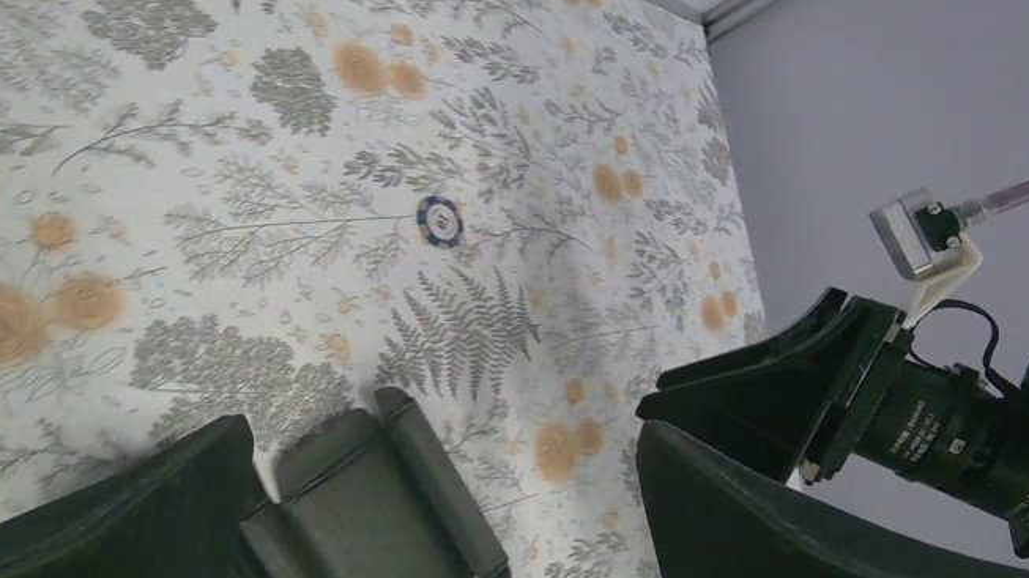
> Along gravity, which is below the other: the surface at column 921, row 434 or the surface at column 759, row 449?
surface at column 759, row 449
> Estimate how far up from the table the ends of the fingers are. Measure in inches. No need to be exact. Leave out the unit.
10
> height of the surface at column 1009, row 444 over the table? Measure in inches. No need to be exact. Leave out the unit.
11
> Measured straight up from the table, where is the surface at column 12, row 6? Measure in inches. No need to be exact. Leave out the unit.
0
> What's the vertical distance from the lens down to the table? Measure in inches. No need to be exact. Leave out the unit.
14
